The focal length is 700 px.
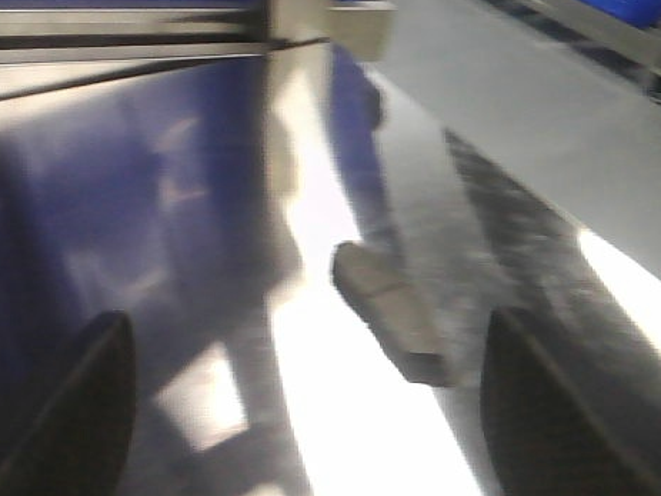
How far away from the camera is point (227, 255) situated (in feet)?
1.47

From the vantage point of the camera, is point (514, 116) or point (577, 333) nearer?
point (577, 333)

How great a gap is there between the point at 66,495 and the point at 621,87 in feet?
8.75

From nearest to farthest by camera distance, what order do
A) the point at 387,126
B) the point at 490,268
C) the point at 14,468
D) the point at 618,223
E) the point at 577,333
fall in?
the point at 14,468, the point at 577,333, the point at 490,268, the point at 387,126, the point at 618,223

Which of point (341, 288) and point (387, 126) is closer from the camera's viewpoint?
point (341, 288)

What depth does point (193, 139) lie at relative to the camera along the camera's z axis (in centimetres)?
54.8

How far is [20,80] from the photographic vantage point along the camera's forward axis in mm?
586

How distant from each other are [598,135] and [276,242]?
6.550 ft

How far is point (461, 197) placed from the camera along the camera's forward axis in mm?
523

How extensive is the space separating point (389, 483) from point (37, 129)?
38.1 centimetres

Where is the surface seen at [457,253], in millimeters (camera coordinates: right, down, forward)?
(84, 4, 473)

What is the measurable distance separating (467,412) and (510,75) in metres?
2.26

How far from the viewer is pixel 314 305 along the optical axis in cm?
42.2

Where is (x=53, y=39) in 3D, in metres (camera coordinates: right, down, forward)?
(-0.248, -0.187, 0.616)

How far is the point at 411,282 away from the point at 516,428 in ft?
1.10

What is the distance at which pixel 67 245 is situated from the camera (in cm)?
44.5

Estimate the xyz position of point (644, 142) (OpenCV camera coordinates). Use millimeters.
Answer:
(975, -330, 2212)

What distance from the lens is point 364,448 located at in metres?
0.36

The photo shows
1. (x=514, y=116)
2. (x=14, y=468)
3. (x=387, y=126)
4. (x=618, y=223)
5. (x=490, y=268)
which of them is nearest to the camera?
(x=14, y=468)

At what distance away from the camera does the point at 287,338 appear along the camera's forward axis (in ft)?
1.32

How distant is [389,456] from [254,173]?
24.1cm

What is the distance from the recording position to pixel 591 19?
2546mm
